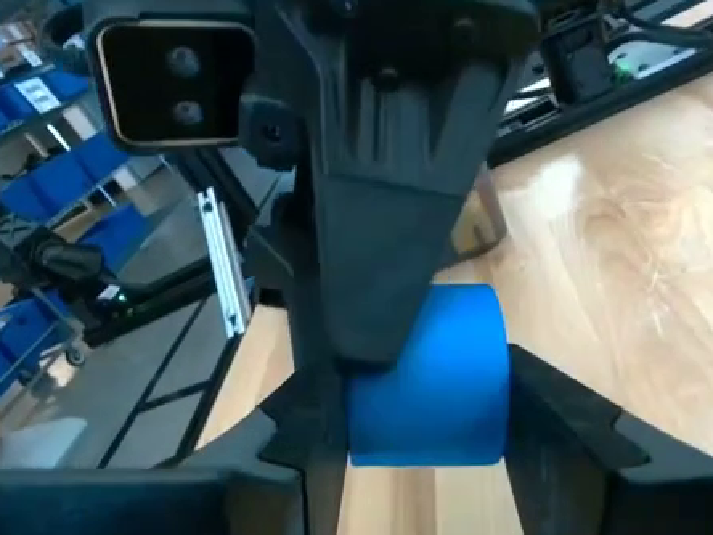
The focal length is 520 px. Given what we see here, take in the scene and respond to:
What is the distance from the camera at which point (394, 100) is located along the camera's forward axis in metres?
0.11

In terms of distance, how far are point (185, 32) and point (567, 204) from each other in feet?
1.01

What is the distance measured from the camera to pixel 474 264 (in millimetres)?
379

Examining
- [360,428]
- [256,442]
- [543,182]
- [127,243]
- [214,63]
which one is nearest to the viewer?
[256,442]

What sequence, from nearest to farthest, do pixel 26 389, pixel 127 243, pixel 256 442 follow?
pixel 256 442
pixel 26 389
pixel 127 243

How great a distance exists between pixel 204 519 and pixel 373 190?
2.85 inches

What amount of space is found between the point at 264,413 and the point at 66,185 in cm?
412.4

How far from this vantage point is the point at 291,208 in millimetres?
174

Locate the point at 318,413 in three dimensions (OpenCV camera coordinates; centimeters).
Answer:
(-0.5, 2.0, 7.3)

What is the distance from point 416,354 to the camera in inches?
3.74

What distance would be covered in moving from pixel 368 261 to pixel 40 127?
4446 millimetres

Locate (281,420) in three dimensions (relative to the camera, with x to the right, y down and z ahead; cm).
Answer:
(-1.0, 2.1, 7.0)

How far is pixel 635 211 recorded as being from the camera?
33.1 centimetres

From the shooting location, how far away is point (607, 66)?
1.466ft

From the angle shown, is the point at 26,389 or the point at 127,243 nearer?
the point at 26,389

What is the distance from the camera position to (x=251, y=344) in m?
0.46

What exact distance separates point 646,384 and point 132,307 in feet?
1.96

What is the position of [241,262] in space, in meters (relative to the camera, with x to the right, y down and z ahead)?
(-0.116, -0.005, 0.532)

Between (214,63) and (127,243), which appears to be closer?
(214,63)

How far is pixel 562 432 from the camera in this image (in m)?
0.07

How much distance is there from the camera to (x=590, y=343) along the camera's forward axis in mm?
265

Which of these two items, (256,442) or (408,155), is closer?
(256,442)

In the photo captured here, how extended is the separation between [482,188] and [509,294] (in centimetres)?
9.3
